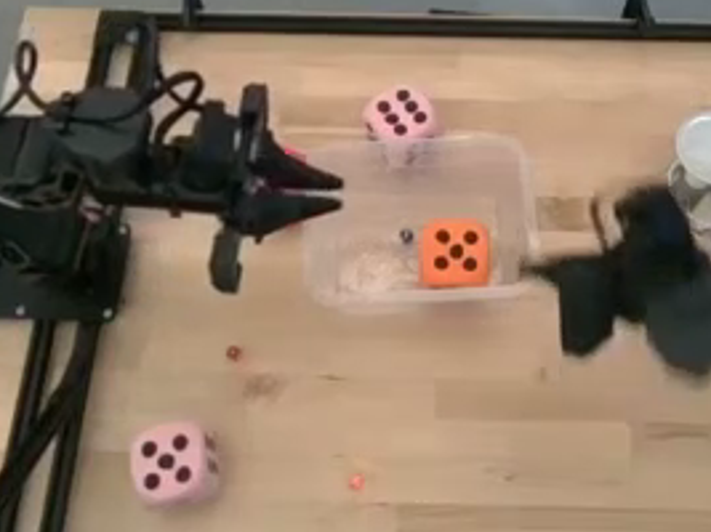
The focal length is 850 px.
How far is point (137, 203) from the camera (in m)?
0.71
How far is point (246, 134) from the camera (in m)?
0.73
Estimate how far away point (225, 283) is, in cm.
68.4
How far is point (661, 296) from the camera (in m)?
0.66
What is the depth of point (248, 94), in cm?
73.8
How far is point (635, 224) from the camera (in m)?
0.64
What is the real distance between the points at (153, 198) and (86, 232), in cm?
29.9
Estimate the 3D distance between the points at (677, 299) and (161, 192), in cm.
41.5
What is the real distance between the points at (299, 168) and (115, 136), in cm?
16.1
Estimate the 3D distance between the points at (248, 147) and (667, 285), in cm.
36.9
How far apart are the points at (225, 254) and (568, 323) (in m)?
0.27
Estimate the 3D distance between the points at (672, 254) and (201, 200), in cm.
38.4
